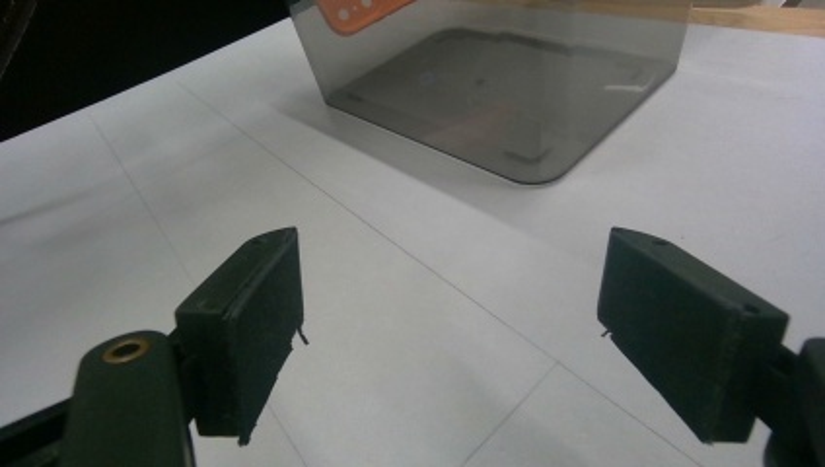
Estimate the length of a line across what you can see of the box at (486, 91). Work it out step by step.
Actual size ≈ 23.6 cm
Edges: (322, 91), (654, 91)
Size in pixels = 654 - 322 = 332 px
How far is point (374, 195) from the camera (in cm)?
25.5
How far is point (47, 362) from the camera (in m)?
0.213
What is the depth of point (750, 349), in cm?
6.6
